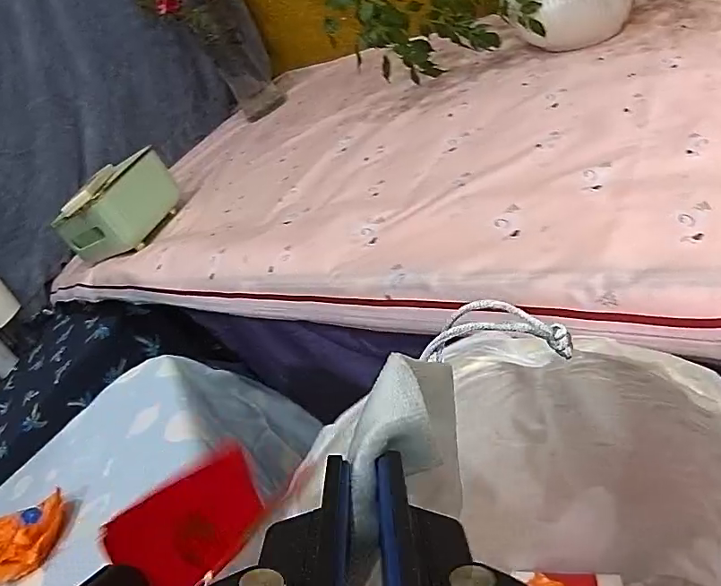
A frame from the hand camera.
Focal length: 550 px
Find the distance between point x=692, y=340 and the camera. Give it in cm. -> Somewhere near 23.5 cm.
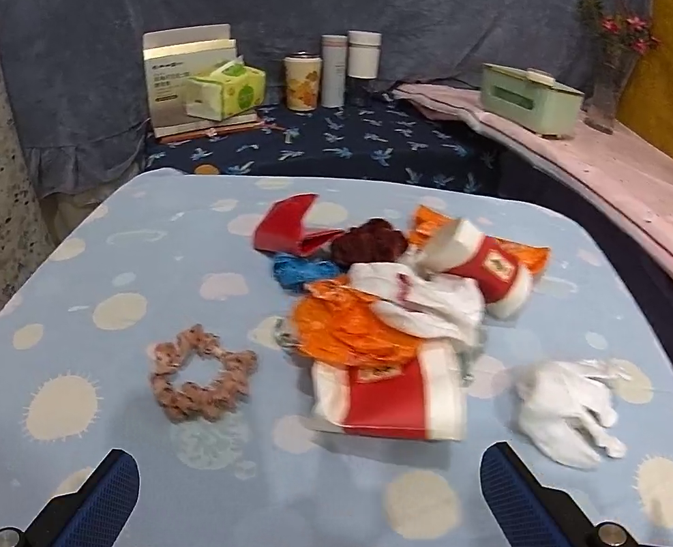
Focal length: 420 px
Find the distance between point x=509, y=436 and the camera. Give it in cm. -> Somewhere near 25.2 cm.
